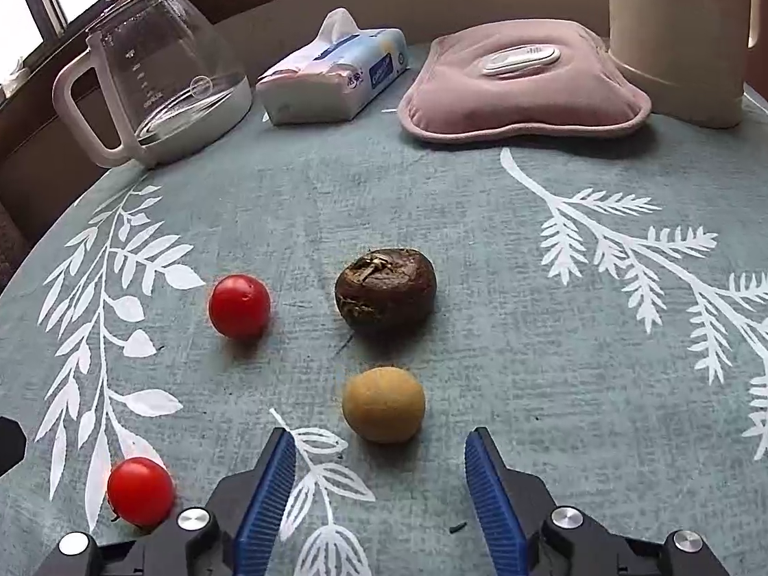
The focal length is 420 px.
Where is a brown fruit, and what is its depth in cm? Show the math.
Location: (382, 402)
Endpoints: (342, 404), (425, 404)
Size in the image = 425 - 342 = 83 px
Actual size: about 2.7 cm
Distance from the camera = focal length * actual size / size in the image = 420 * 2.7 / 83 = 13.7 cm
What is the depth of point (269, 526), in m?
0.091
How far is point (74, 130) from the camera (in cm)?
30.4
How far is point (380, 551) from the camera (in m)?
0.119
